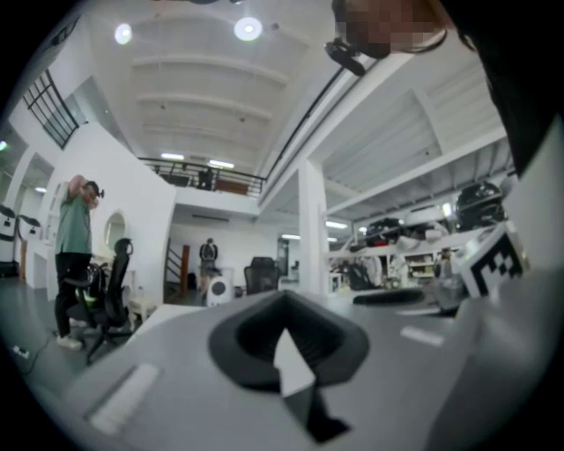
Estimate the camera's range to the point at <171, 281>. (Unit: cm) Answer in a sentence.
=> In this image, the depth of the point at <171, 281> is roughly 326.9 cm.
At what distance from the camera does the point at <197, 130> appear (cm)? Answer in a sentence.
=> The point at <197, 130> is at a depth of 427.6 cm.
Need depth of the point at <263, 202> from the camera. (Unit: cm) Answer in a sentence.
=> The point at <263, 202> is at a depth of 343.3 cm.
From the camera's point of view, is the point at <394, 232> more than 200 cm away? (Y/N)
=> N
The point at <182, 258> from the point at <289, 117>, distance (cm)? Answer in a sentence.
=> The 3D distance between the point at <182, 258> and the point at <289, 117> comes to 475.3 cm.
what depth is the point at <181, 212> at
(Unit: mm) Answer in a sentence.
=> From the viewpoint of this photo, the point at <181, 212> is 3911 mm away.
